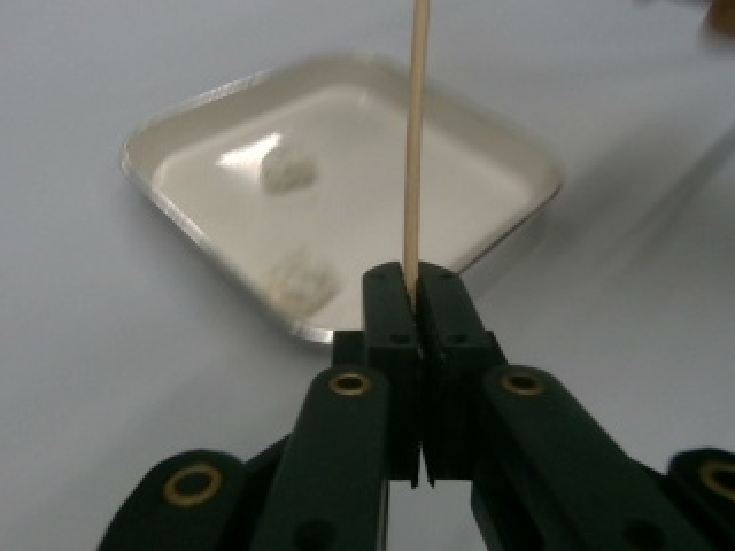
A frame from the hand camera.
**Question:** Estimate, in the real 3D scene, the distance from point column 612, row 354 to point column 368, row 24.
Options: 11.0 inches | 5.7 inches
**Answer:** 11.0 inches

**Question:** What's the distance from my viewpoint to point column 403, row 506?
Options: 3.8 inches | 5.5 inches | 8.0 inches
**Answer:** 5.5 inches

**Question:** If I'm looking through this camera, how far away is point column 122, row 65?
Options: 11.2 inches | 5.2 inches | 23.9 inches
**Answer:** 11.2 inches

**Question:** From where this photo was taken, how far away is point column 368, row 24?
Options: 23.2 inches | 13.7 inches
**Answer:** 13.7 inches

